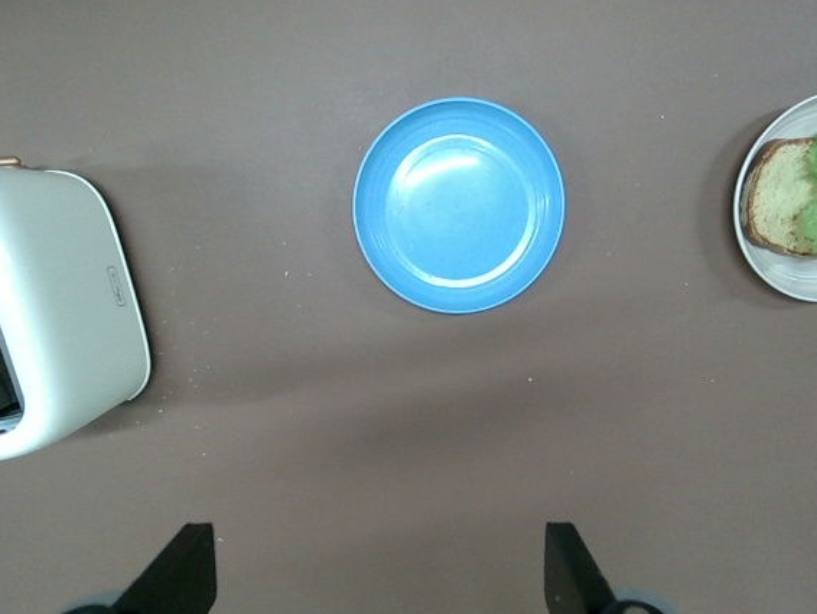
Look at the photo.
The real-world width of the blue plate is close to 19.9 cm.
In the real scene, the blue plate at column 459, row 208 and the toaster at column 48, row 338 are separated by 36.2 cm, point to point.
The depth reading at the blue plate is 54.0 cm.
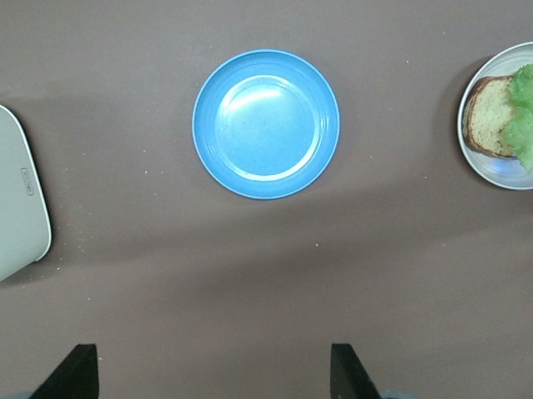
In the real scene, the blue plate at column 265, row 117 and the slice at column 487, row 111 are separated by 30.4 cm, point to point.
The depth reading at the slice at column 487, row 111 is 53.6 cm.
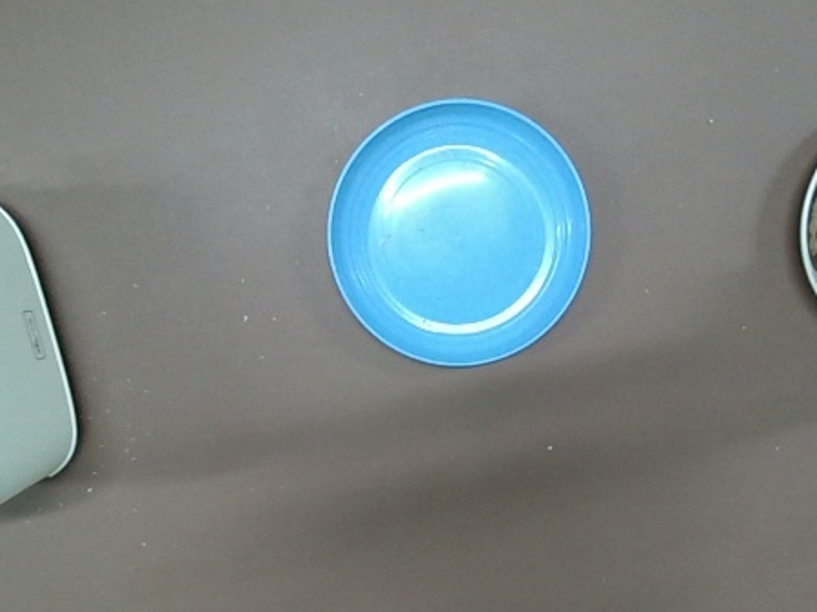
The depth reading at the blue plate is 54.5 cm.
